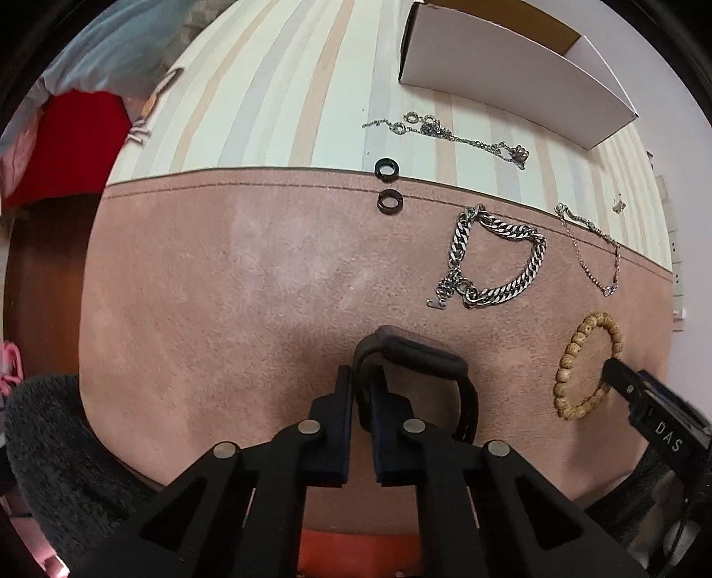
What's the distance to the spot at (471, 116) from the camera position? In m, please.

0.142 m.

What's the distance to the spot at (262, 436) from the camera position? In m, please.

0.125 m.

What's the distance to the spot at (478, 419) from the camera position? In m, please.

0.131 m.

